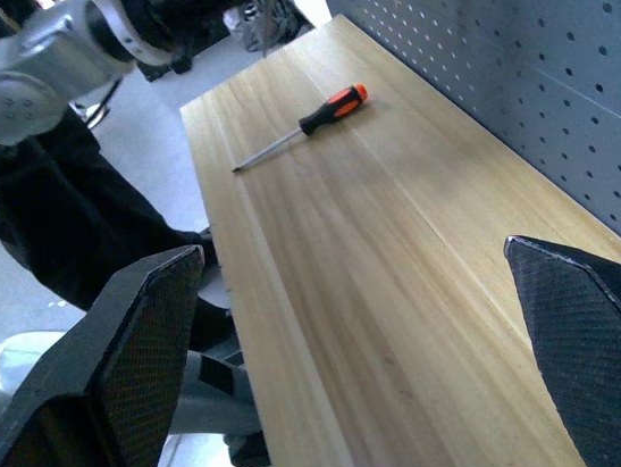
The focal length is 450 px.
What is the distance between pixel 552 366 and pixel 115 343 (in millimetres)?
78

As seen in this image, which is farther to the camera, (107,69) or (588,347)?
(107,69)

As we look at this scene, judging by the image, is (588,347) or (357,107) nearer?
(588,347)

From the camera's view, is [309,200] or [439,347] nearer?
[439,347]

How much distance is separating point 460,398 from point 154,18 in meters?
0.312

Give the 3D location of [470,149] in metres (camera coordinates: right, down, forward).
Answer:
(0.152, -0.080, 0.422)

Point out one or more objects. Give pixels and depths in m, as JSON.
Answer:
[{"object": "screwdriver", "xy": [311, 124], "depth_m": 0.522}]

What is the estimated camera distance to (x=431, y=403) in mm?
300

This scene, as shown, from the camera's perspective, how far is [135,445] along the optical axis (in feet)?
0.223

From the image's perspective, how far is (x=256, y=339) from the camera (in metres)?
0.388

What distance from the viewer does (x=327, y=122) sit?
0.524 metres

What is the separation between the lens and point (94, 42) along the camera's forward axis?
29.7cm

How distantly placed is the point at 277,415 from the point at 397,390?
3.68 inches

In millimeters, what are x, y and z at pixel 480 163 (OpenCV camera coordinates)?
(156, -64, 407)

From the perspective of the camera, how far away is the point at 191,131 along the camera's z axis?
0.651 m

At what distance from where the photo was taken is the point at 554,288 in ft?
0.273

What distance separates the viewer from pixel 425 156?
1.440 feet

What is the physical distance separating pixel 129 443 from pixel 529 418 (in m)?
0.273
